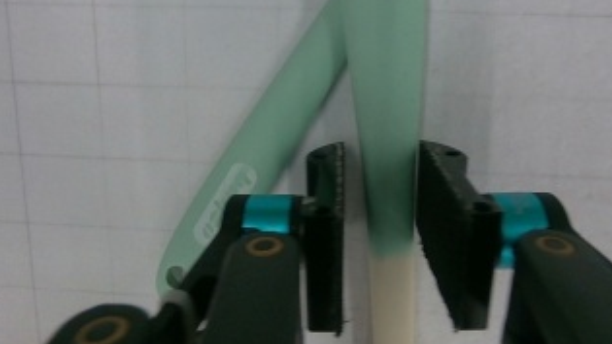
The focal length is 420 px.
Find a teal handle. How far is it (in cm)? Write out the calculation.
Location: (251, 166)
Edges: (235, 135), (282, 166)
Apparent span = √((282 - 235)² + (166 - 135)²) = 56 px
Physical span ≈ 1.4 cm
Distance = focal length · physical span / apparent span = 420 · 1.4 / 56 = 10.5 cm
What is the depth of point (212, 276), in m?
0.067
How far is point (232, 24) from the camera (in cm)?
10.5
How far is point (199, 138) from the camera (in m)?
0.111
